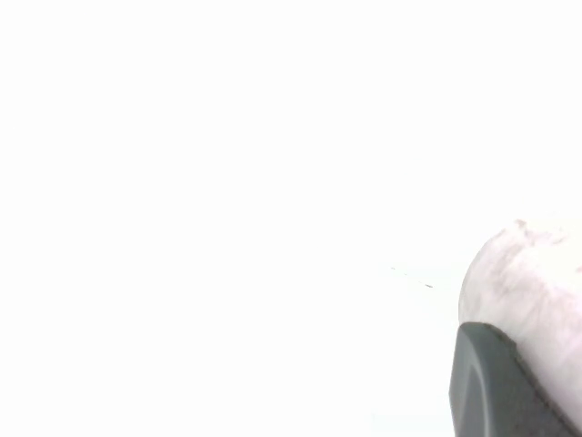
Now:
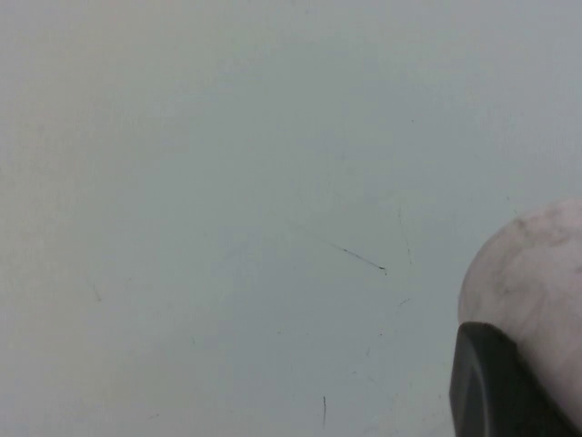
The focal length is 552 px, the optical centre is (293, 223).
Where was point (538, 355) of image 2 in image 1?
on the gripper
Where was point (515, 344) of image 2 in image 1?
on the gripper
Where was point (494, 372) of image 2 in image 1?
on the gripper
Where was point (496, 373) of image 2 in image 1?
on the gripper
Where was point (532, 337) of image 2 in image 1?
on the gripper
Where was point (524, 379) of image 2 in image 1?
on the gripper
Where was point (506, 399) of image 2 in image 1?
on the gripper
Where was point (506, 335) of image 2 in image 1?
on the gripper
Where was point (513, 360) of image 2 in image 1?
on the gripper
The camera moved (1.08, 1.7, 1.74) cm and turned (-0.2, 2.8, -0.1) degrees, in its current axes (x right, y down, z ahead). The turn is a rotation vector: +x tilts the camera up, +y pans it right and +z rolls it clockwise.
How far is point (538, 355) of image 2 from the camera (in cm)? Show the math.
Match in image 1: it moves with the camera, so can't triangulate
Estimated depth ≈ 10.0 cm
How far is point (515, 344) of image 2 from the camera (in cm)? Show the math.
Match in image 1: it moves with the camera, so can't triangulate
Estimated depth ≈ 10.3 cm
